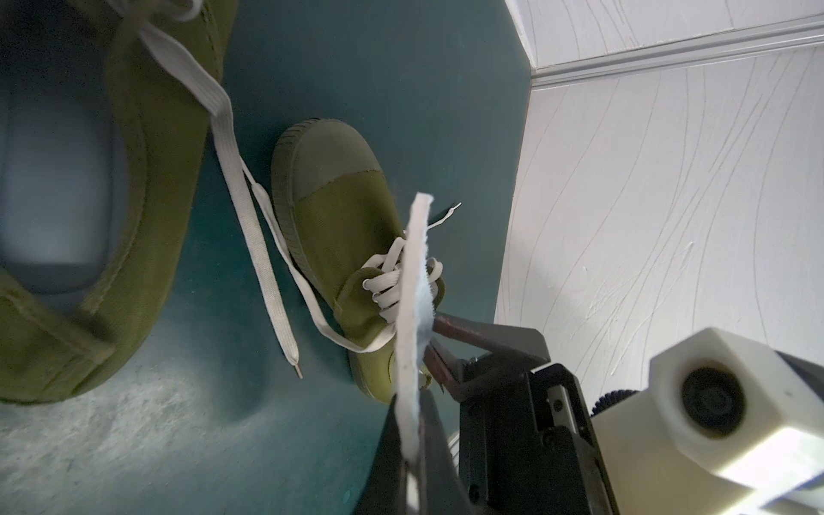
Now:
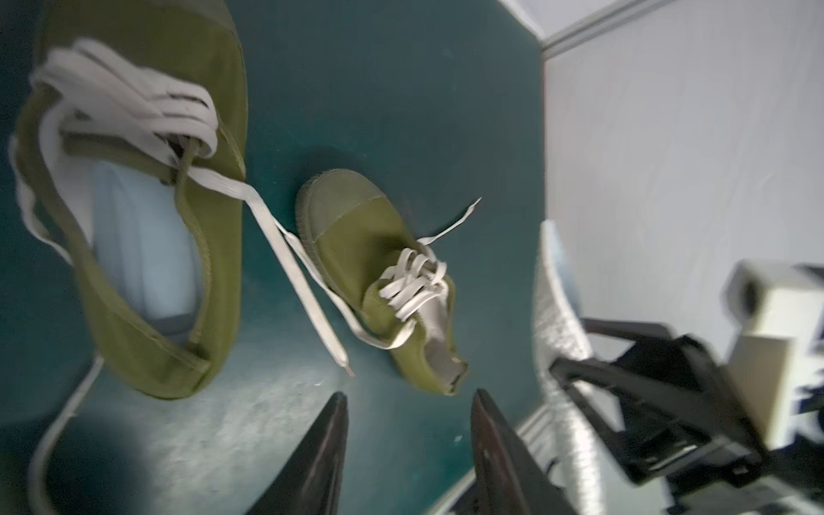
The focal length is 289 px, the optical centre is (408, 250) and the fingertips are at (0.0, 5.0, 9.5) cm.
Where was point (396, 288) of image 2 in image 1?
[386, 281]
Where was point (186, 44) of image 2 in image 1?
out of view
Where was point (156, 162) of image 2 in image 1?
out of view
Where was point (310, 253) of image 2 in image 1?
[282, 216]
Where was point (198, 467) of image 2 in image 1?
[54, 499]
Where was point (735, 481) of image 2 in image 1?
out of view
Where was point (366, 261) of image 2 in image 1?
[351, 242]
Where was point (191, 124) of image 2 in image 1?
out of view
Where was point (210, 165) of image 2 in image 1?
[178, 37]
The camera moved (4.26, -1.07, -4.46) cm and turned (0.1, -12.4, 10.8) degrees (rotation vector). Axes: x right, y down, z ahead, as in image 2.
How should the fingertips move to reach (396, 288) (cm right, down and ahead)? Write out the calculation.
In image 1: (386, 281)
Lens distortion: small
With the camera's turn undone = (386, 281) rotated by (-0.1, 12.4, -10.8) degrees = (455, 279)
Disparity in x = 455 - 396 = 59 px
Pixels from centre = 455 - 408 = 47 px
Depth = (focal length * move right - pixels from centre * move ahead) / disparity = (289 * 4.26 - 47 * (-4.46)) / 59 = (1231.14 - (-209.62)) / 59 = 1440.76 / 59 = 24.4 cm
Right of the camera: about -1.0 cm
Down from the camera: about 3.0 cm
Offset = (right, down, depth) - fingertips = (-1.0, 3.0, 24.4) - (0.0, 5.0, 9.5) = (-1.0, -2.0, 14.9) cm
Would the fingertips close on that exact spot? no
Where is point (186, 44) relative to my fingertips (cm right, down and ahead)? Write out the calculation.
In image 1: out of view, so can't triangulate
Depth: about 17.2 cm
Right of the camera: about -13.3 cm
Down from the camera: about -11.6 cm
Offset = (right, down, depth) - fingertips = (-13.3, -11.6, 17.2) - (0.0, 5.0, 9.5) = (-13.3, -16.6, 7.7) cm
Would the fingertips close on that exact spot? no
